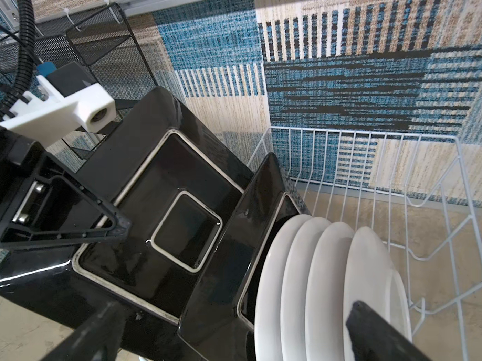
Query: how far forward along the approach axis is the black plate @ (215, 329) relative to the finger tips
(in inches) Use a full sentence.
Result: Measured along the approach axis, the fingertips are short of the black plate @ (215, 329) by 2.6 inches.
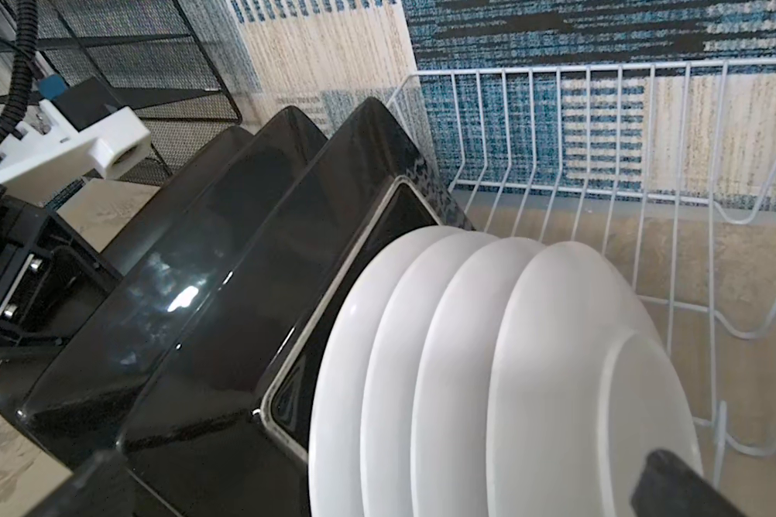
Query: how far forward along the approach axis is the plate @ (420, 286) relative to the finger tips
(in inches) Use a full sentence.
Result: Measured along the approach axis, the fingertips are short of the plate @ (420, 286) by 5.3 inches.
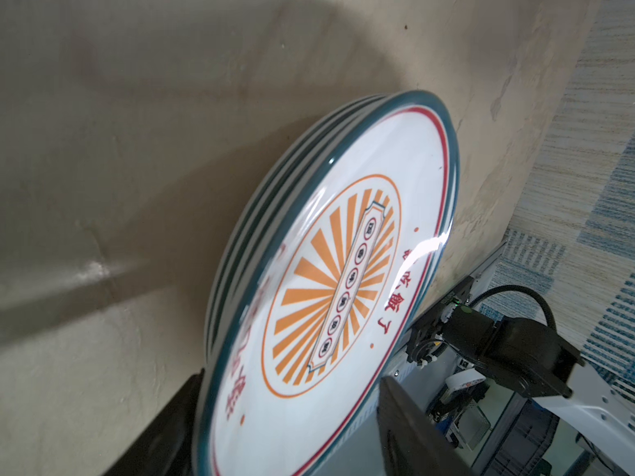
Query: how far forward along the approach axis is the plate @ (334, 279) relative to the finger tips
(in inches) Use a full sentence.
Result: Measured along the approach axis, the fingertips are short of the plate @ (334, 279) by 2.4 inches.
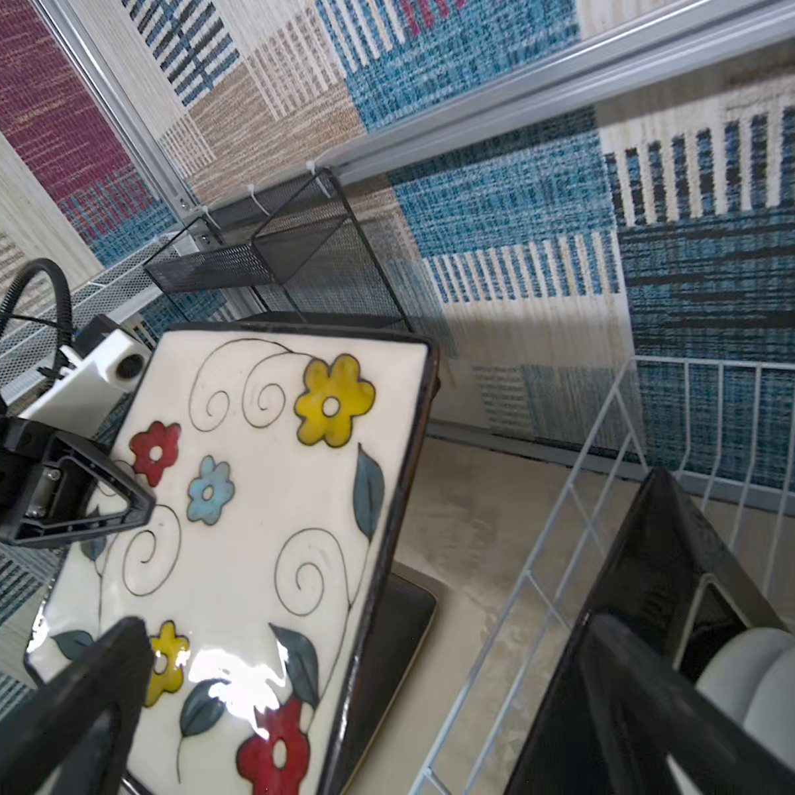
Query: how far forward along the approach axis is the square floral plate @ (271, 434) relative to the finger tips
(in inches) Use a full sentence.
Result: Measured along the approach axis, the fingertips are short of the square floral plate @ (271, 434) by 6.1 inches.
